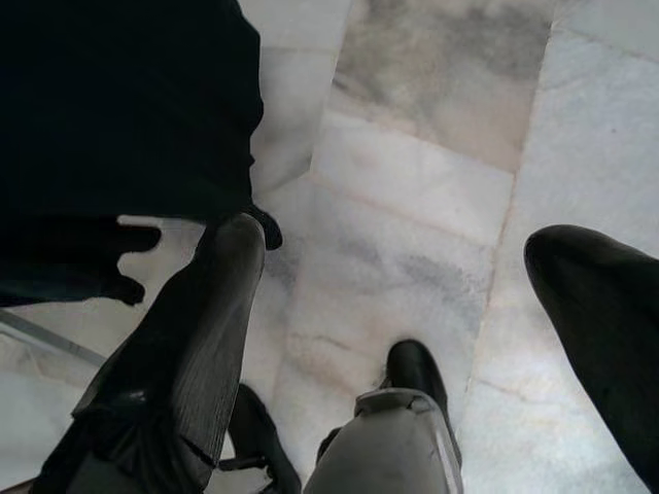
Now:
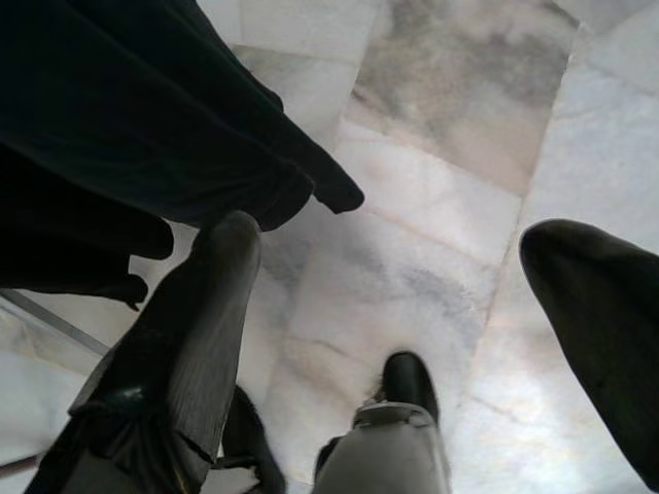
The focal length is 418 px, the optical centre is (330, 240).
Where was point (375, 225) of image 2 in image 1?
[368, 215]
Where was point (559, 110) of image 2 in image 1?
[545, 80]
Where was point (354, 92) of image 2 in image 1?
[335, 80]
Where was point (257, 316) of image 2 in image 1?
[257, 316]
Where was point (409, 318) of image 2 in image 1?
[409, 306]
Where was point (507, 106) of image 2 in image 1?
[491, 81]
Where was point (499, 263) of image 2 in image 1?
[496, 243]
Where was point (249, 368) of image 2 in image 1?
[253, 369]
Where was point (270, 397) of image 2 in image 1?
[277, 396]
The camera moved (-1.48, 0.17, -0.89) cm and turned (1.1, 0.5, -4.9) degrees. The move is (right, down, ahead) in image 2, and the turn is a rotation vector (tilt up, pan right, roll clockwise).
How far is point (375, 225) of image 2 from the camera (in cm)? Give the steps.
In image 1: (368, 215)
Lens distortion: small
Corrected for the turn = (368, 215) rotated by (-1.1, -0.5, 4.9) degrees = (366, 226)
Shift in x = 366 − 375 = -9 px, too small to triangulate
Estimated depth ≈ 62.2 cm
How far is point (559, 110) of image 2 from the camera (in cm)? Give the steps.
In image 1: (545, 80)
Lens distortion: small
Corrected for the turn = (545, 80) rotated by (-1.1, -0.5, 4.9) degrees = (551, 108)
Shift in x = 551 − 559 = -8 px, too small to triangulate
Estimated depth ≈ 59.1 cm
